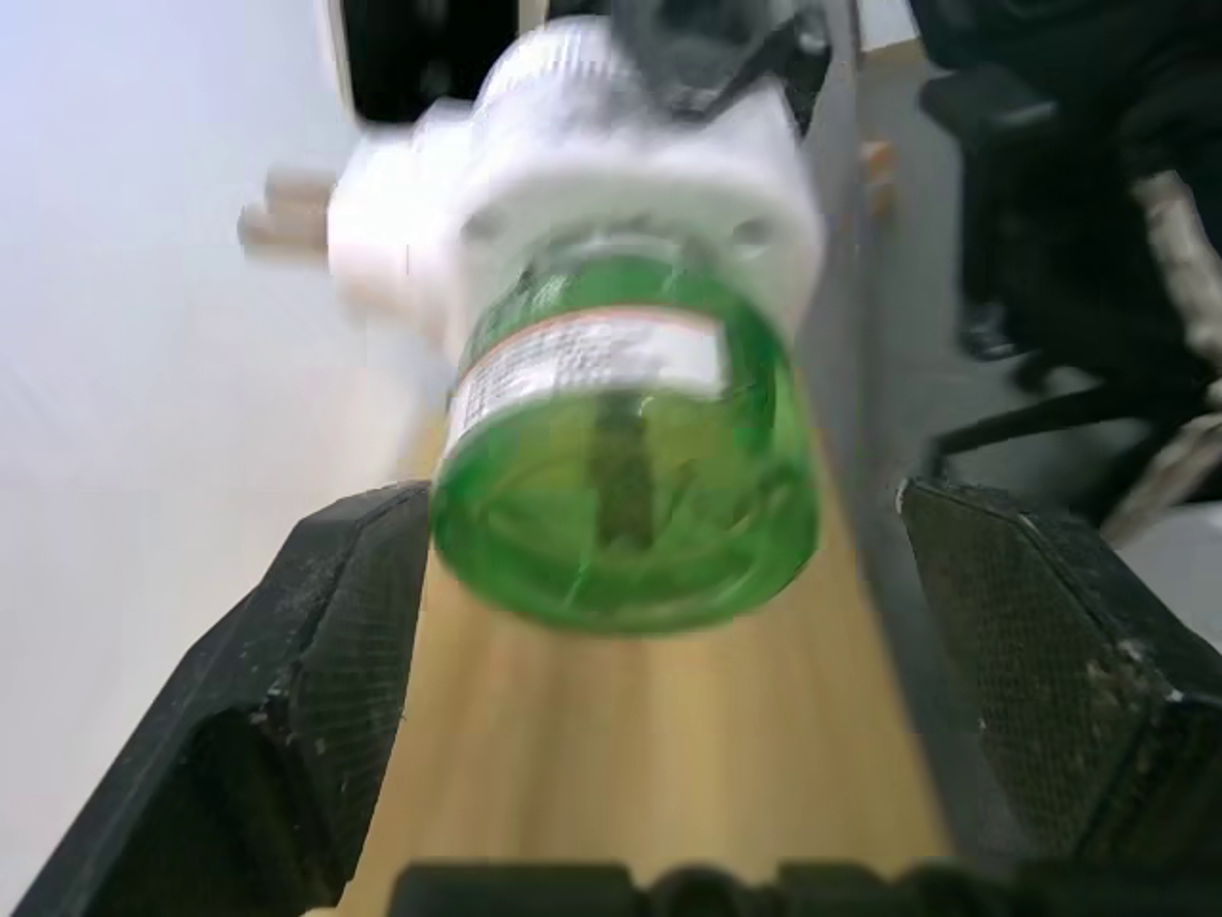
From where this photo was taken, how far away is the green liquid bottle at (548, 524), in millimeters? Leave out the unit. 96
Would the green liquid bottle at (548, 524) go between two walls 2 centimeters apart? No.
